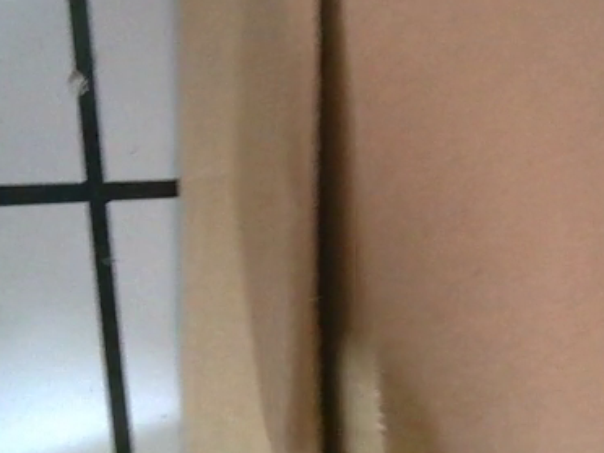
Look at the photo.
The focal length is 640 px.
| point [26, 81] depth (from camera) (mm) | 125 |
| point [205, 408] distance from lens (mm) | 130 |
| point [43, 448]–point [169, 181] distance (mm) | 58 |
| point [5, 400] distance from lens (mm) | 121 |
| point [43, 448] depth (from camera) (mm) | 124 |
